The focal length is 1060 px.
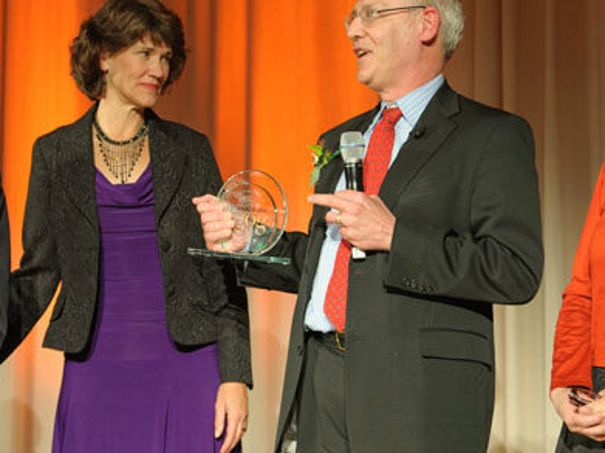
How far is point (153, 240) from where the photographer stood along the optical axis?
9.52ft

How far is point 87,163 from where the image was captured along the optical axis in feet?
9.62

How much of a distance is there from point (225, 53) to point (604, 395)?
10.1ft

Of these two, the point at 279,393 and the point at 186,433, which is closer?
the point at 186,433

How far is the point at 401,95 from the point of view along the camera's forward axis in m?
2.64

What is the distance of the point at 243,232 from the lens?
8.36ft

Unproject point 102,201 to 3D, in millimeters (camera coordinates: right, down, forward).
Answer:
(-551, -68, 2912)

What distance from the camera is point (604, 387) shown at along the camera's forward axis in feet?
7.47

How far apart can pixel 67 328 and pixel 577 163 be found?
8.20ft

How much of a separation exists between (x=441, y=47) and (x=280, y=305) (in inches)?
90.7

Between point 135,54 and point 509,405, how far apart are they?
2313mm

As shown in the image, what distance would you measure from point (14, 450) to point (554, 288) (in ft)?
8.33

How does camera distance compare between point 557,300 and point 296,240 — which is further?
point 557,300

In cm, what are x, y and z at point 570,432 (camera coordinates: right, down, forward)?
(58, 45, 232)

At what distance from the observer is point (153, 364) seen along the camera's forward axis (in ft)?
9.44

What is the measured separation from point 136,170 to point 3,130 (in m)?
2.28

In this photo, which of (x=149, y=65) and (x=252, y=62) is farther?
(x=252, y=62)

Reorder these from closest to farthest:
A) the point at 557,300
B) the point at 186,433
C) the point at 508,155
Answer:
1. the point at 508,155
2. the point at 186,433
3. the point at 557,300

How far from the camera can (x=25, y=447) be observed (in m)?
4.87

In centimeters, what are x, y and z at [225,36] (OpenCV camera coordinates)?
(-36, -88, 488)

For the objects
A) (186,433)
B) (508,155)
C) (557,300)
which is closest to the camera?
(508,155)

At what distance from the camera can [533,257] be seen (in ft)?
7.74

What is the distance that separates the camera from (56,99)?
196 inches
